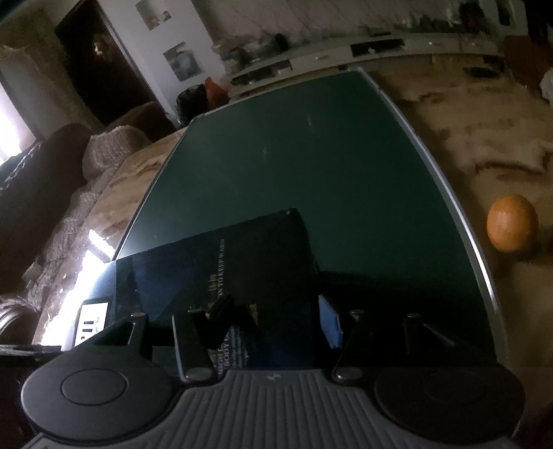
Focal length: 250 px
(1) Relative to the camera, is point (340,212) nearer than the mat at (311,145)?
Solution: Yes.
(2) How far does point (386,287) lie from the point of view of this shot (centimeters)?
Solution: 22.8cm.
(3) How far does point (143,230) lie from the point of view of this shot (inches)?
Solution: 17.8in.
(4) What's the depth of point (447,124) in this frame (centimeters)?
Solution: 35.5cm.
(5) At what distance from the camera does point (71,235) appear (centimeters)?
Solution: 90.7cm.
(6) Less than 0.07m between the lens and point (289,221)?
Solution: No.
